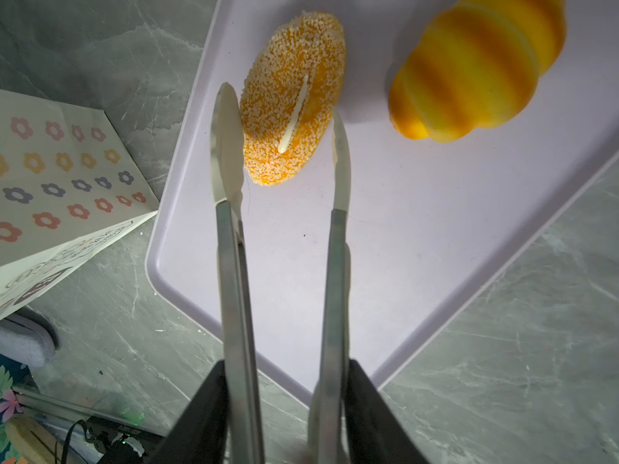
In a photo editor, should I drag the speckled bun right or left to bring it horizontally closer to the ridged croissant?
1: left
2: right
Answer: 2
With x increasing rightward, is the step dx from the image centre to the ridged croissant positive?
1: no
2: yes
Answer: 2
If someone blew on the lilac tray at (419, 241) from the side facing away from the middle of the photo, which way would it drift in the image, left or right?
1: left
2: right
Answer: 1
Would a person facing the camera need to reach to their right to get the lilac tray at (419, 241)?
1: no
2: yes
Answer: 1
